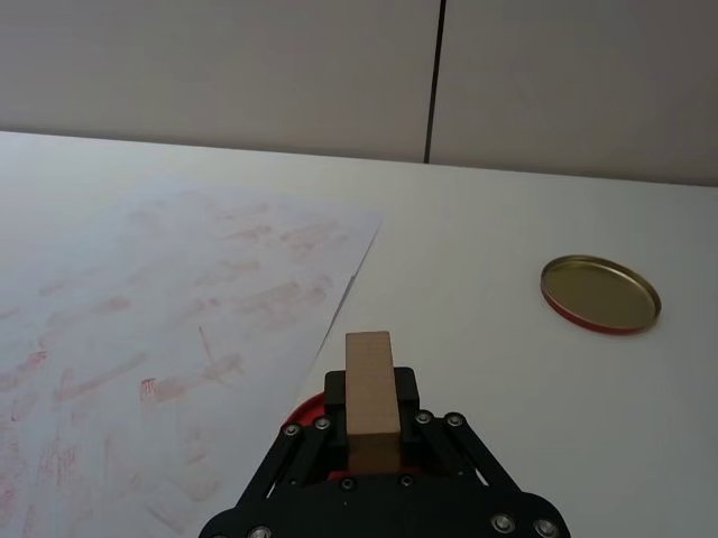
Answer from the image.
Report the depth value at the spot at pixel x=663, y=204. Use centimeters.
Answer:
36.0
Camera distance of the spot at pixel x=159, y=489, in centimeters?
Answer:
17.5
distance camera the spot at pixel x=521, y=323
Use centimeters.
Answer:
25.1
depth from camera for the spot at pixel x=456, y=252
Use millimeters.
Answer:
301
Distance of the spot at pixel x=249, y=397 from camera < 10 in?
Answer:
Yes
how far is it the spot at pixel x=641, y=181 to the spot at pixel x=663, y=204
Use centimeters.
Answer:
4.5
